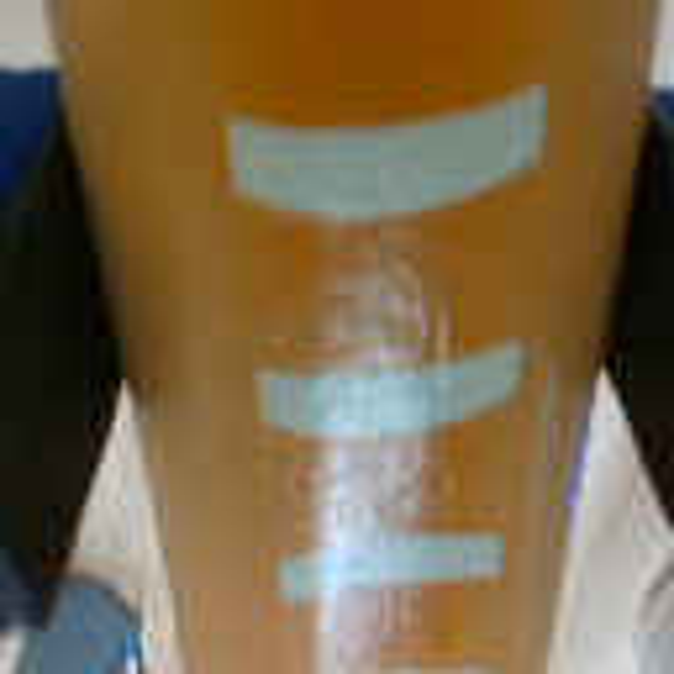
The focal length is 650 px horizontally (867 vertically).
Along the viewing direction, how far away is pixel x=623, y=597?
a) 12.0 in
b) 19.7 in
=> b)
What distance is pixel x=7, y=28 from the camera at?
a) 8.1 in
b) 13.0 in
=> b)
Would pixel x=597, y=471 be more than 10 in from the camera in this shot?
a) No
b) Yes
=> b)
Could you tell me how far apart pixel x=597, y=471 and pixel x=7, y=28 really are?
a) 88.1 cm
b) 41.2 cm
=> b)
